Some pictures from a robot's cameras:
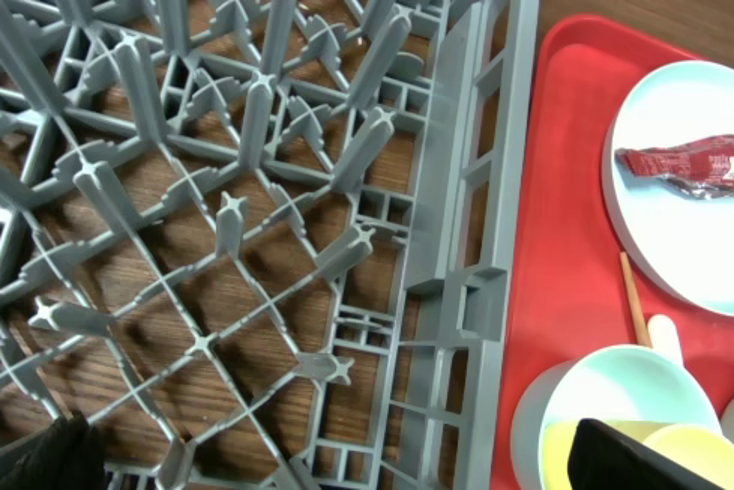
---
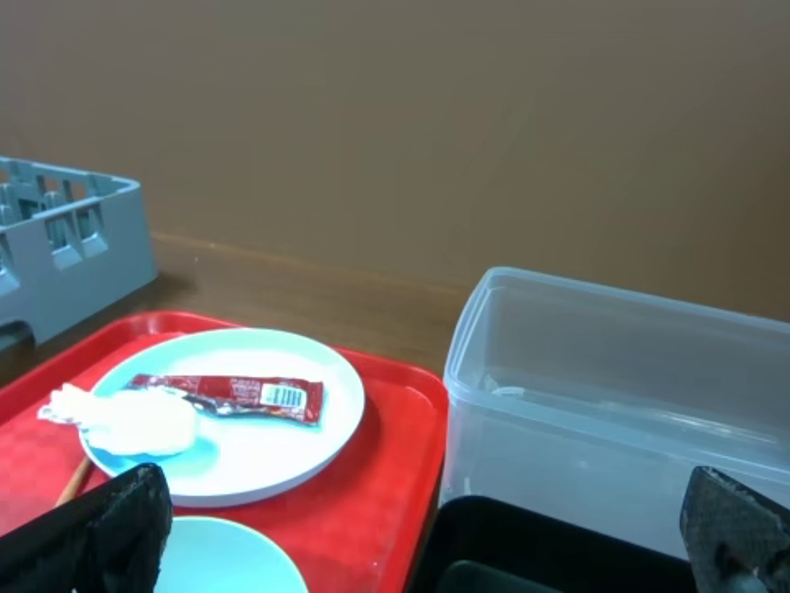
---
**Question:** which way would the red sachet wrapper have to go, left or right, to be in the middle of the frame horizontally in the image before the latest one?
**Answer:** left

